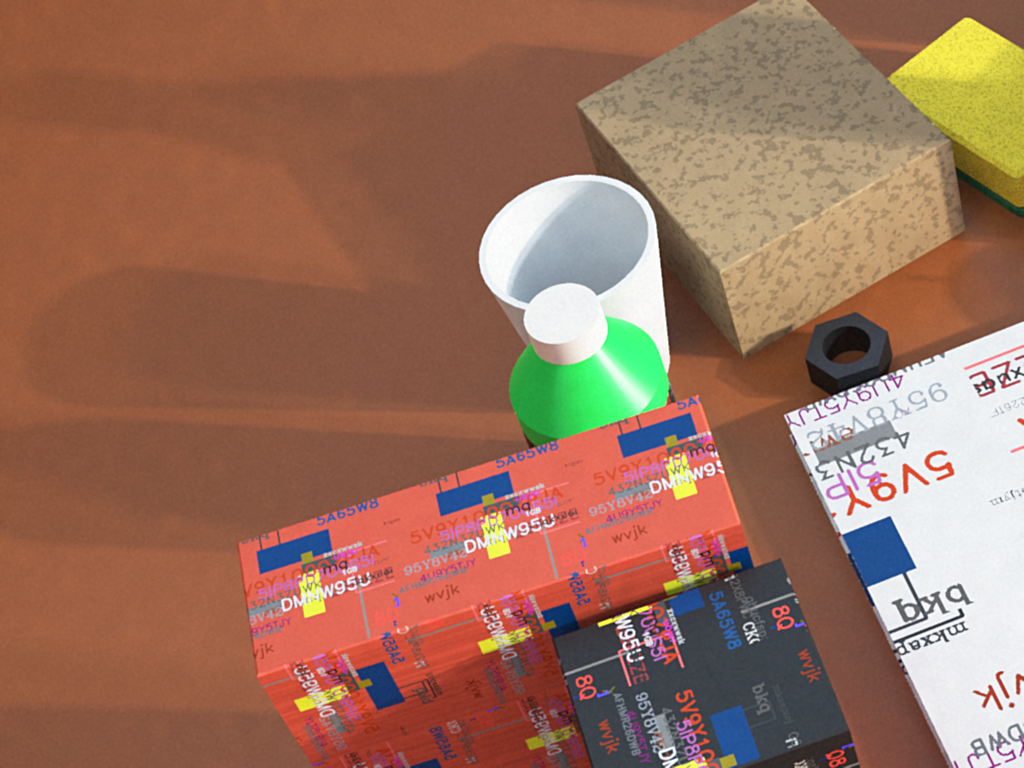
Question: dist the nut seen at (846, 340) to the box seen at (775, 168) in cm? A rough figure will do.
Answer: 8 cm

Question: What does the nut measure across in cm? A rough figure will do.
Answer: 4 cm

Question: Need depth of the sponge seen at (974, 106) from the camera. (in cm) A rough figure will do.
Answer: 107 cm

